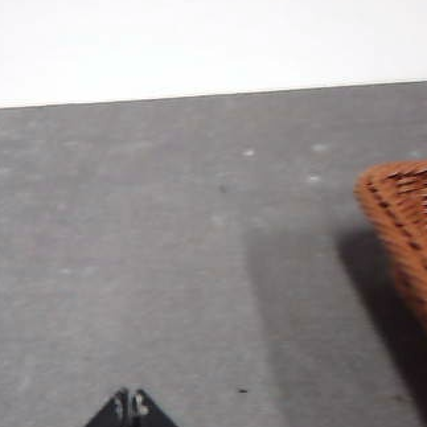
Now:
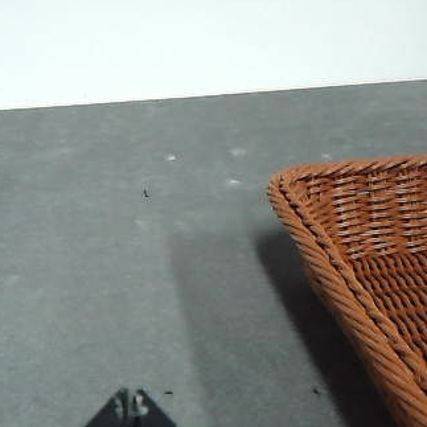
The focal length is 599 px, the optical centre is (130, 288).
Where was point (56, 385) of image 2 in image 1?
[129, 377]
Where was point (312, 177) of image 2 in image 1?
[403, 175]
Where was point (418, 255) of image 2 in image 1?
out of view
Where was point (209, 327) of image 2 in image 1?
[286, 326]
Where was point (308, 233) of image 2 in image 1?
[399, 233]
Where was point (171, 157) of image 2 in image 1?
[249, 153]
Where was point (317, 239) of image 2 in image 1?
[409, 240]
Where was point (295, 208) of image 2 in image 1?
[385, 206]
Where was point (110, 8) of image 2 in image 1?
[192, 1]
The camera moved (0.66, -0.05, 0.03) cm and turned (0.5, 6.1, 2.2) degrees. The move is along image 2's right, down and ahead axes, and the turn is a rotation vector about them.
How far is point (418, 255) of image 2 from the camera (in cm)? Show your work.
Same point in image 1: out of view, so can't triangulate
Depth ≈ 38.1 cm
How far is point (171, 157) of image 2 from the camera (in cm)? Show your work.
Same point in image 1: (249, 153)
Lens distortion: small
Without the rotation = (249, 153) rotated by (-0.5, -6.1, -2.2) degrees = (179, 157)
Shift in x = 179 - 171 = 8 px, too small to triangulate
Depth ≈ 57.3 cm
